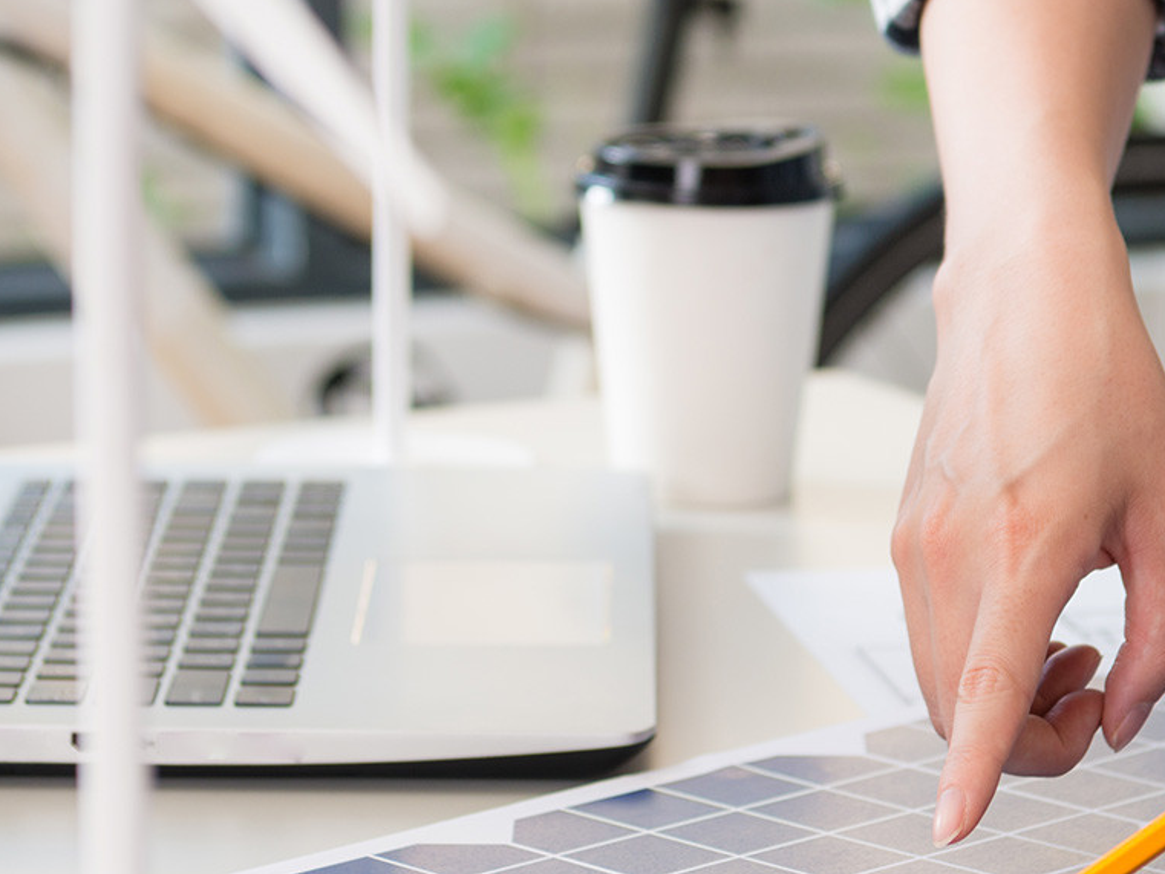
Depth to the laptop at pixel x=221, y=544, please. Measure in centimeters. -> 119.1 centimetres
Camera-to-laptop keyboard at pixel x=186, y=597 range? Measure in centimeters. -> 114.0 centimetres
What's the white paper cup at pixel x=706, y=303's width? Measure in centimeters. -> 7.6 centimetres
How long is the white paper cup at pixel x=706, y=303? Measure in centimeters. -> 12.6 centimetres
